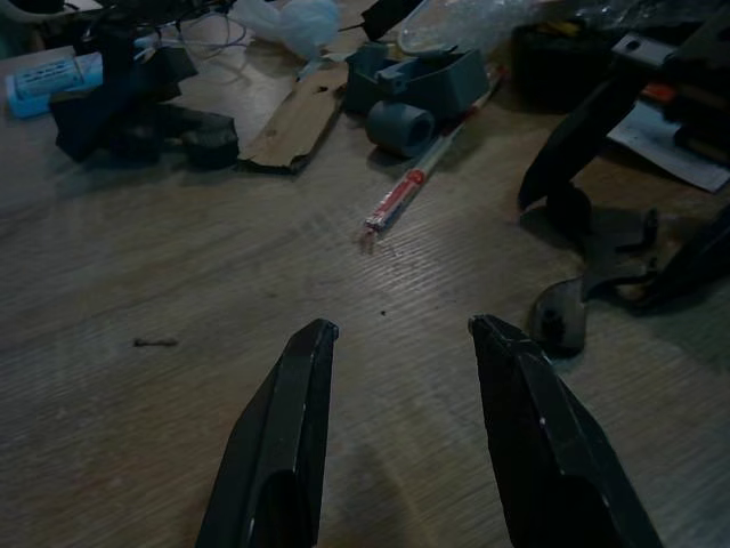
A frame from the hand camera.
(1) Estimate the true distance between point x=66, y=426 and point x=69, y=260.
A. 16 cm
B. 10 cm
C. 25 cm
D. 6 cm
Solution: B.
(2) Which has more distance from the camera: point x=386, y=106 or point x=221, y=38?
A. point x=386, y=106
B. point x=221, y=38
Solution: B.
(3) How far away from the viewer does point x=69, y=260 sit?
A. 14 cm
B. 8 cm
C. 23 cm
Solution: C.
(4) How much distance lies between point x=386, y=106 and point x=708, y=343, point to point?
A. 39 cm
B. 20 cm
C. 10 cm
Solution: B.
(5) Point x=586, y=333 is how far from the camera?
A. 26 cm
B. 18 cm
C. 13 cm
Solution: B.
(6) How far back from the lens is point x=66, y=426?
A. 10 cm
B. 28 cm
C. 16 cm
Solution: C.
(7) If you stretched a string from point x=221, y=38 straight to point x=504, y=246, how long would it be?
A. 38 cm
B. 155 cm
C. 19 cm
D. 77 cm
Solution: A.
